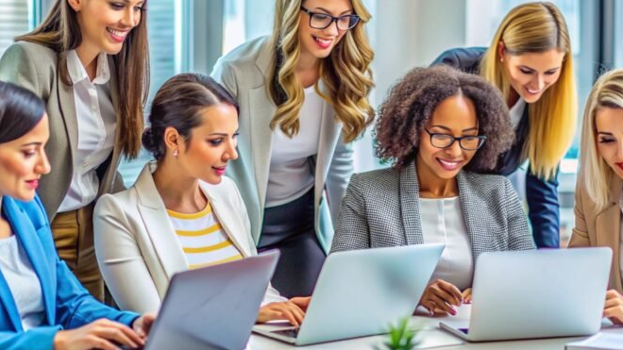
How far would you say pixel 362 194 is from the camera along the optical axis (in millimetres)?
2725

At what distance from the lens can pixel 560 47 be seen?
10.3ft

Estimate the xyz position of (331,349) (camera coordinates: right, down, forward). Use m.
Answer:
(0.04, 0.35, 2.14)

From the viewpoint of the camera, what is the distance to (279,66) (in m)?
3.00

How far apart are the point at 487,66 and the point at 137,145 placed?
1126mm

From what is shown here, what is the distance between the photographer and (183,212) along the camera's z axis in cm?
256

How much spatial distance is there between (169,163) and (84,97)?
34 cm

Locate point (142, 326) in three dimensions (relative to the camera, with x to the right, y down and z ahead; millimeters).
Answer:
(-331, 297, 2082)

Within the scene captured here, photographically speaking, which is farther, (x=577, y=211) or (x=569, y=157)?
(x=569, y=157)

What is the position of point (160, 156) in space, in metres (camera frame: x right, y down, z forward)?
(-0.37, -0.05, 2.61)

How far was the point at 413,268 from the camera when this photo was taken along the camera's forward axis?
7.17ft

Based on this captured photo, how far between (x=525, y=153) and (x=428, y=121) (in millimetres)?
730

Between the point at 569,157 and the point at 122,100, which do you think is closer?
the point at 122,100

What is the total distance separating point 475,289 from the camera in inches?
84.2

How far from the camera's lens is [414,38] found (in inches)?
176

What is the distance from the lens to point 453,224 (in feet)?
8.87

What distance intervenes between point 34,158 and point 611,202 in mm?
1423

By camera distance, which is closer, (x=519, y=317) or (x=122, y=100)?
(x=519, y=317)

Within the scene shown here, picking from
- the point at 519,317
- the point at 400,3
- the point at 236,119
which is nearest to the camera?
the point at 519,317

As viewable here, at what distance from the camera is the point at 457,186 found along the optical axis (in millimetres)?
2751

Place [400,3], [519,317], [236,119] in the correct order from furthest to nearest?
[400,3]
[236,119]
[519,317]

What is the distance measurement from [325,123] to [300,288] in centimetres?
48

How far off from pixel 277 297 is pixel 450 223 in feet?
1.59
